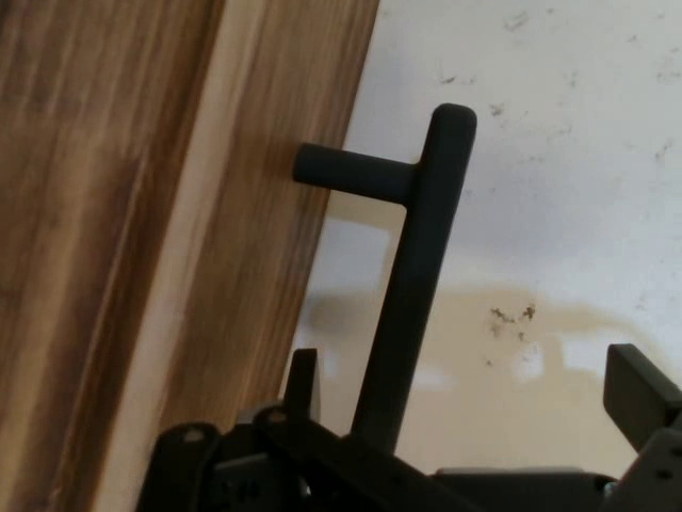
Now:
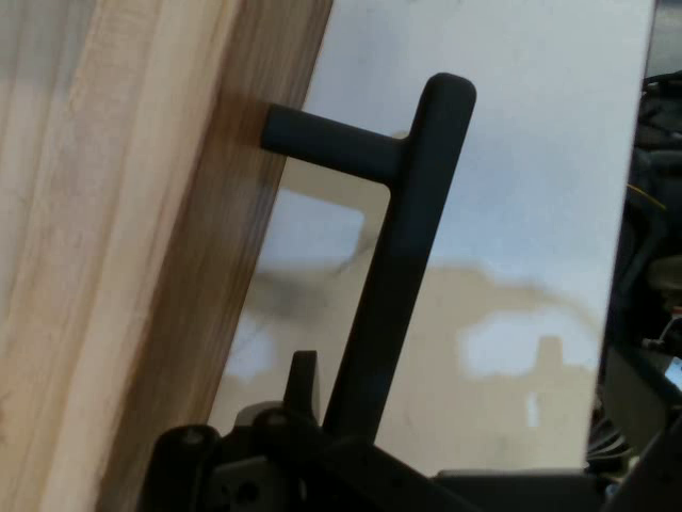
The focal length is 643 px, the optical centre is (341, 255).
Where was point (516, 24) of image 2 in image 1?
out of view
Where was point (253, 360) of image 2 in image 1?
out of view
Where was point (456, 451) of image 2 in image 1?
out of view
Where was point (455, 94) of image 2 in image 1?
moved
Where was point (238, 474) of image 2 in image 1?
on the gripper
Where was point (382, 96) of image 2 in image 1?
out of view
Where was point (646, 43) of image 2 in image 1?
out of view
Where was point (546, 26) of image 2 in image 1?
out of view
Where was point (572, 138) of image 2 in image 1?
out of view
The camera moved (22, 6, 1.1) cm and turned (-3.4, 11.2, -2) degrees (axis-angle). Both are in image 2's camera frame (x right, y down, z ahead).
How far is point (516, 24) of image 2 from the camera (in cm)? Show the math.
Match in image 1: out of view, so can't triangulate
Depth ≈ 24.7 cm
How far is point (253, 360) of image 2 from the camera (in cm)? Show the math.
Match in image 1: out of view, so can't triangulate
Depth ≈ 25.0 cm
